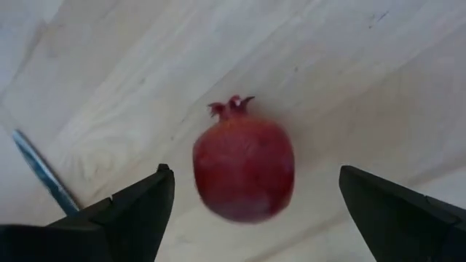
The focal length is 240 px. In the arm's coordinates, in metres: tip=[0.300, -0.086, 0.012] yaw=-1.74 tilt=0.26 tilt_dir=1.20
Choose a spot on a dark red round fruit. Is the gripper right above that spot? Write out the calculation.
Dark red round fruit: pixel (244, 156)
Going straight down, the gripper lands at: (256, 174)
Offset right in the picture ≈ -0.002 m
Offset up in the picture ≈ 0.016 m
Picture right, in the arm's axes = (cos(yaw), sin(yaw)) = (cos(-1.74), sin(-1.74)) = (-0.168, -0.986)
Picture up, in the arm's axes = (-sin(yaw), cos(yaw)) = (0.986, -0.168)
Move = offset right × picture right + offset up × picture up = -0.002 × (-0.168, -0.986) + 0.016 × (0.986, -0.168) = (0.016, -0.001) m
Goal = tip + move = (0.300, -0.086) + (0.016, -0.001) = (0.316, -0.087) m
Length of the move = √(0.016² + (-0.001)²) = 0.016 m
Lined up (within 0.02 m)? 0.016 < 0.02, so yes
